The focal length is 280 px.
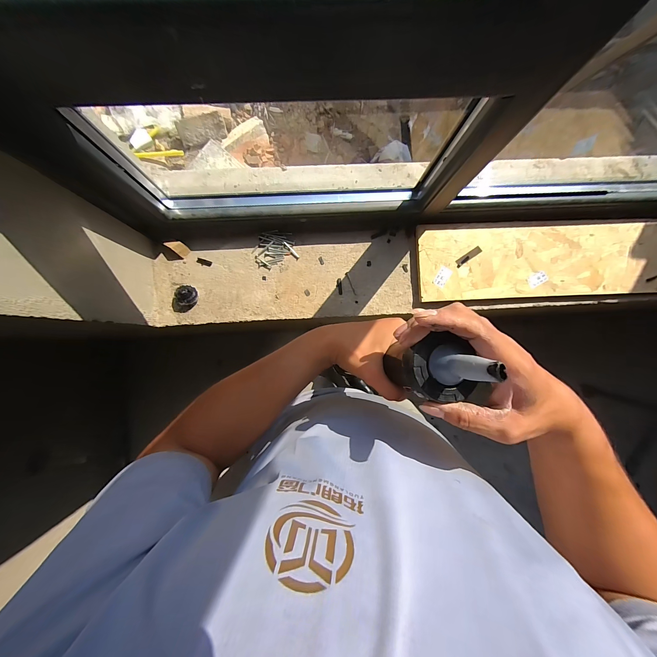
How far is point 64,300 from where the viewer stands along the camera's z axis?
42.3 cm

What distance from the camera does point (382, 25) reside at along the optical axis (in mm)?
299

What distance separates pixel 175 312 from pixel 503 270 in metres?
0.804

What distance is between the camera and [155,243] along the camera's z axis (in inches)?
26.35

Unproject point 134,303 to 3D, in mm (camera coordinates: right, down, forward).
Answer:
(-407, -52, 586)

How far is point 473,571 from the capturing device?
0.174 meters

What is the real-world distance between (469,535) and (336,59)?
0.487m

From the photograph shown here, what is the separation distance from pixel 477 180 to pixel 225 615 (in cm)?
85.5

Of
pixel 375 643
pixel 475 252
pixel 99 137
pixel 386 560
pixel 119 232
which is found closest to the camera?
pixel 375 643

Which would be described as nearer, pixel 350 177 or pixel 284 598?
pixel 284 598

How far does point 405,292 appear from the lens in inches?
27.23

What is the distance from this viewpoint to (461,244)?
681 millimetres

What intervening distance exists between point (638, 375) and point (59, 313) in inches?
86.46

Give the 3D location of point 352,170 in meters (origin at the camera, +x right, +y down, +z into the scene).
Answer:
(0.059, -0.391, 0.692)

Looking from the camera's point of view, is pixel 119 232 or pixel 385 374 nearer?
pixel 385 374

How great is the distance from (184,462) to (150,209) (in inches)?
21.39

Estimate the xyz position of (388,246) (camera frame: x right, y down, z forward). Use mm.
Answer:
(149, -203, 693)

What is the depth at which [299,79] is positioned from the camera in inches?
13.16

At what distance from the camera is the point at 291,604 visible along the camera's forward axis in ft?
0.475

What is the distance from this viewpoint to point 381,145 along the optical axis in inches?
67.04

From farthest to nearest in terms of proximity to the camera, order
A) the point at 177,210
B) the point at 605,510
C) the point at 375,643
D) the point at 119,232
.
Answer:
the point at 177,210 → the point at 119,232 → the point at 605,510 → the point at 375,643

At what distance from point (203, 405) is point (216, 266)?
0.439 m

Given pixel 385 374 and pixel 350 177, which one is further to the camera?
pixel 350 177
